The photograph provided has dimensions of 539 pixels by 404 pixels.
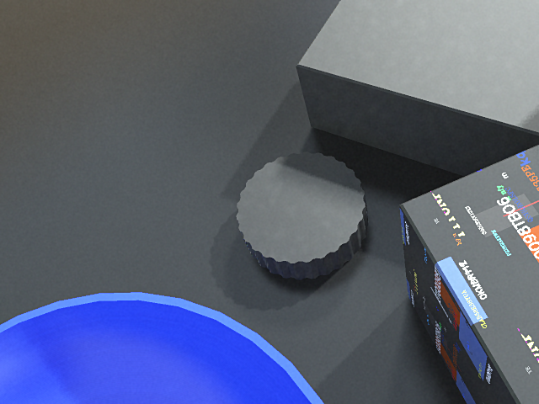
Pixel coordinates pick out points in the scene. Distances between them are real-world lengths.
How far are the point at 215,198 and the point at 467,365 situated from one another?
0.465 feet

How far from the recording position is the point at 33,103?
0.375 m

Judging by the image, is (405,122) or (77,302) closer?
(77,302)

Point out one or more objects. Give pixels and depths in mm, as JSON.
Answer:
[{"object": "cap", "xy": [303, 215], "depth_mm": 285}]

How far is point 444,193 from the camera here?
0.214m

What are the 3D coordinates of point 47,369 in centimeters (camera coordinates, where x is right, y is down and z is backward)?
(-8.3, 6.3, -26.1)

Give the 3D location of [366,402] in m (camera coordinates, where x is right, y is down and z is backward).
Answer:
(0.035, 0.073, -0.255)

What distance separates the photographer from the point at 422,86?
27.2 cm

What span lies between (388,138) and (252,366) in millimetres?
120

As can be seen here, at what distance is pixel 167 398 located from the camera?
257 mm

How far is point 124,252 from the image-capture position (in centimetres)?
31.1

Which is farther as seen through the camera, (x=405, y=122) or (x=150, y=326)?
(x=405, y=122)

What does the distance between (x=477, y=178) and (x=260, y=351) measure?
88 millimetres

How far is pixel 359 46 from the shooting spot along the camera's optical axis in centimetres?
29.0

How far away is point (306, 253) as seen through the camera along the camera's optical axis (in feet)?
0.903

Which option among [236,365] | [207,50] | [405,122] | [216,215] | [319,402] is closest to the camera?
[319,402]

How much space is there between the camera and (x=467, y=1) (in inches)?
11.47

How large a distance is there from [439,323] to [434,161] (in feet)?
0.285
